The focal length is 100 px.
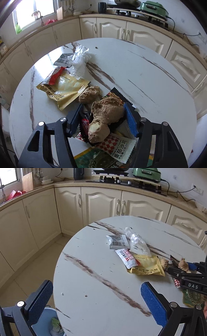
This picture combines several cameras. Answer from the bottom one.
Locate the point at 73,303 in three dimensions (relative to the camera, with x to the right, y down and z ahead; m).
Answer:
(-0.054, 0.095, 0.176)

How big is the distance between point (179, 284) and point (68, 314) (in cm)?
24.2

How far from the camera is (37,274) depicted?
3.161ft

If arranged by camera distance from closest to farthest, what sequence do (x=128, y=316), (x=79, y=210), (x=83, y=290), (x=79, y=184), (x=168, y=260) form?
(x=128, y=316)
(x=83, y=290)
(x=168, y=260)
(x=79, y=184)
(x=79, y=210)

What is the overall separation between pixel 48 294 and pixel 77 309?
0.098 metres

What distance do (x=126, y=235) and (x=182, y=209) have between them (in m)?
0.639

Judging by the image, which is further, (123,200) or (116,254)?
(123,200)

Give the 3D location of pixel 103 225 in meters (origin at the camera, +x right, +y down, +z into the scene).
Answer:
(0.002, -0.097, 0.384)

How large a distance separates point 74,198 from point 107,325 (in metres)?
1.086

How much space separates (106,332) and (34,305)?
0.435 feet

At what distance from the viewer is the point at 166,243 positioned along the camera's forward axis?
12.89 inches

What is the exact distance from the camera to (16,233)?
0.749 m

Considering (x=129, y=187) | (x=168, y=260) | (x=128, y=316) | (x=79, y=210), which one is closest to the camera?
(x=128, y=316)

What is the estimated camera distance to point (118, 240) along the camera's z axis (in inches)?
11.93

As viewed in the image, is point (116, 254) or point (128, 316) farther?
point (116, 254)

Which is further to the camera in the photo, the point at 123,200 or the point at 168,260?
the point at 123,200

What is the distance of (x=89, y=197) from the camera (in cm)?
89.3

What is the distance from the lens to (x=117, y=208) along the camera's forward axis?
855mm

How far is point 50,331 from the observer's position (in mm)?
551

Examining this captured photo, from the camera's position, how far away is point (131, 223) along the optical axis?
0.410 meters

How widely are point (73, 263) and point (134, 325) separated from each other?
0.192 metres

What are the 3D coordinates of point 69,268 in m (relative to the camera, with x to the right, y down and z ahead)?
(-0.078, 0.039, 0.234)

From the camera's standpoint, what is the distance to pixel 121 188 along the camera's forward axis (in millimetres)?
720
